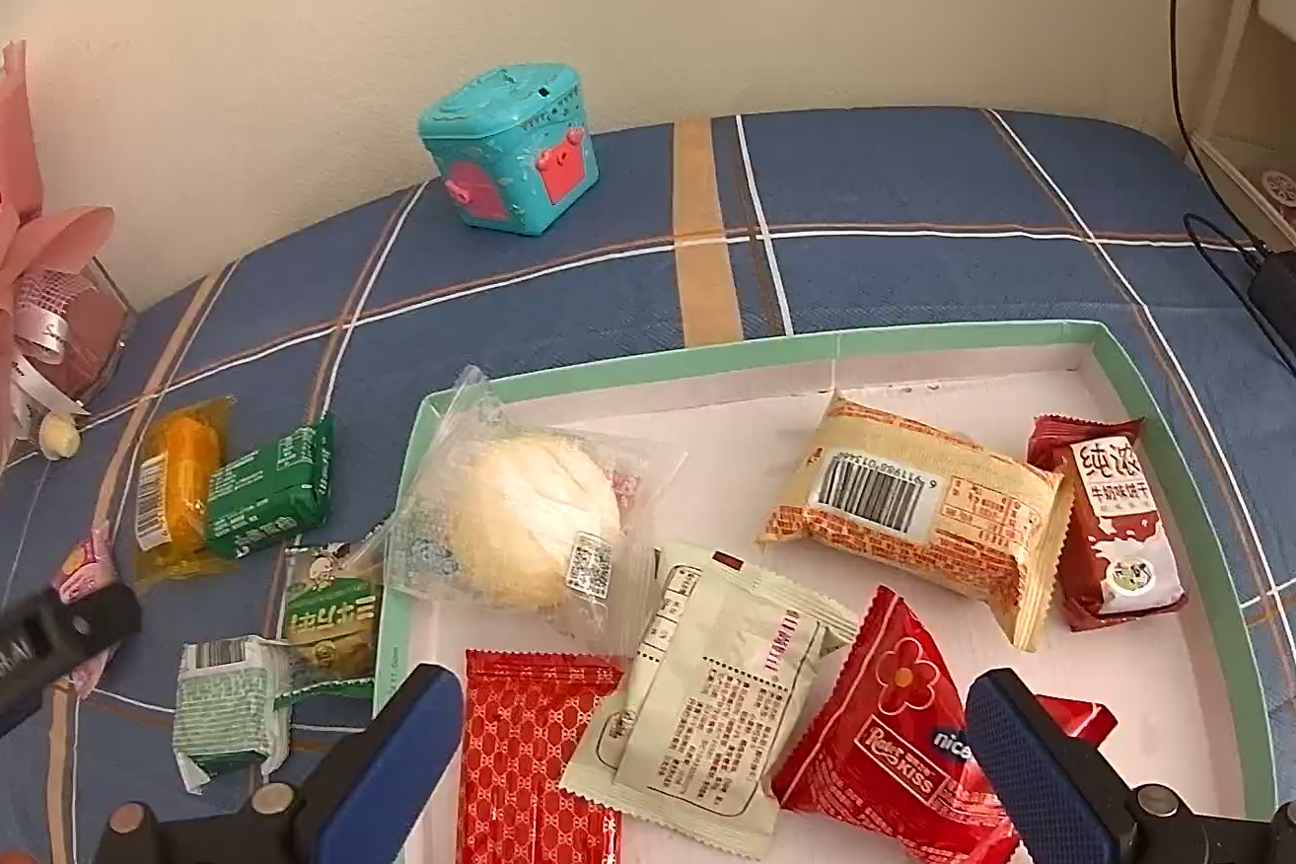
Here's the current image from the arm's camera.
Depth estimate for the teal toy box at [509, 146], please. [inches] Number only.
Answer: 10.5
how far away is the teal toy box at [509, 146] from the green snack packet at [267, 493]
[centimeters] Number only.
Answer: 21.0
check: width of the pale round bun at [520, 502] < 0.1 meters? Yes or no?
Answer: yes
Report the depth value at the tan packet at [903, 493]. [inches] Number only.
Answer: 6.9
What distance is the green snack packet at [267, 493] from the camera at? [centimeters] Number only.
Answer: 22.3
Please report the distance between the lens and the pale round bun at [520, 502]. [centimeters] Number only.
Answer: 17.9
